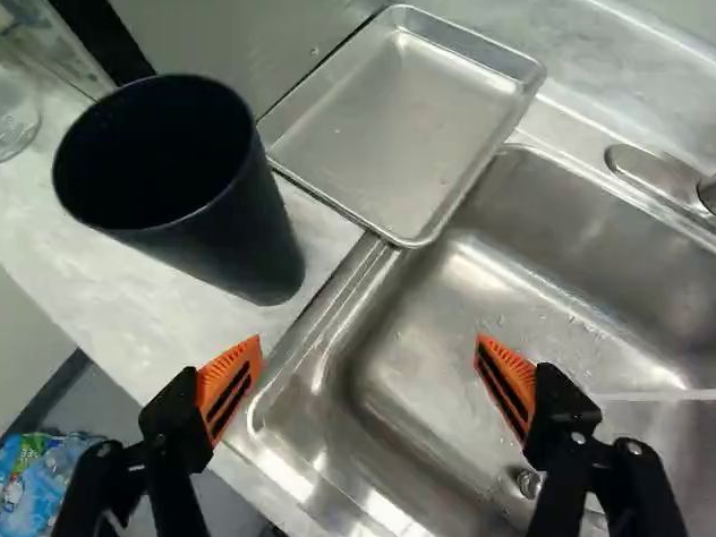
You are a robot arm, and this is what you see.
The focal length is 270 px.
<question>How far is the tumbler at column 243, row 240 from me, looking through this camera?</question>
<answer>Somewhere near 14.5 cm.</answer>
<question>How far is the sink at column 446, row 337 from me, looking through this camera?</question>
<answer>Somewhere near 46.2 cm.</answer>
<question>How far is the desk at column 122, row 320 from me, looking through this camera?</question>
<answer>Somewhere near 27.0 cm.</answer>
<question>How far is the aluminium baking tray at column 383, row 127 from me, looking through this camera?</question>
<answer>Somewhere near 34.2 cm.</answer>
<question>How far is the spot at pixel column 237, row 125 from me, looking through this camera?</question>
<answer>Somewhere near 14.9 cm.</answer>
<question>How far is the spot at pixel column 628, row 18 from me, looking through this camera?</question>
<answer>Somewhere near 28.6 cm.</answer>
